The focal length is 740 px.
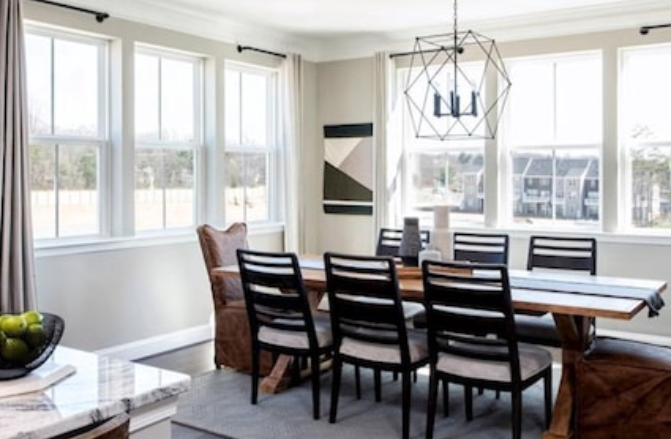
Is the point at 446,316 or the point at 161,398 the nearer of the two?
the point at 161,398

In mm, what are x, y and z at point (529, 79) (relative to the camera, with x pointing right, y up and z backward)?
(1638, 1175, -6450)

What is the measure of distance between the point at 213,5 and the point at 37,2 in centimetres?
145

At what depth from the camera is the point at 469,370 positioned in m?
3.56

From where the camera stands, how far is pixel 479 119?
21.9 feet

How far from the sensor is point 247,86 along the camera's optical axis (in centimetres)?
679

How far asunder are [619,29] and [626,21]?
0.24 ft

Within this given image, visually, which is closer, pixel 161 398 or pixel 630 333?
pixel 161 398

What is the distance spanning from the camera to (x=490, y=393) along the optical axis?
460cm

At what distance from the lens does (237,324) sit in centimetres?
496

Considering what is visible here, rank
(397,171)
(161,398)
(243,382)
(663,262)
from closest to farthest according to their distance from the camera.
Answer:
(161,398) → (243,382) → (663,262) → (397,171)

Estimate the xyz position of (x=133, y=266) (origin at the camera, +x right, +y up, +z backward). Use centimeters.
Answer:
(-153, -35, -555)

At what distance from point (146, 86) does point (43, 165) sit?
111 cm

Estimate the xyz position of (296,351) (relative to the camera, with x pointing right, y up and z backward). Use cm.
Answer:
(-22, -74, -415)

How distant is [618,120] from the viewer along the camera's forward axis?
601cm

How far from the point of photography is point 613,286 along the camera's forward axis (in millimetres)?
4091

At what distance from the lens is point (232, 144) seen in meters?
6.56

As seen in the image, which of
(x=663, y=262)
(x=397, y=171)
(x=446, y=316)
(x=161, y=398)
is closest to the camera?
(x=161, y=398)

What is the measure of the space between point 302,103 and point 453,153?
1505 millimetres

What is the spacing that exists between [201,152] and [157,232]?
0.84 m

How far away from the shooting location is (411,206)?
7089mm

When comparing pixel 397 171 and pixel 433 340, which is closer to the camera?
pixel 433 340

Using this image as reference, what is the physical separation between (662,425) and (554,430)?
481mm
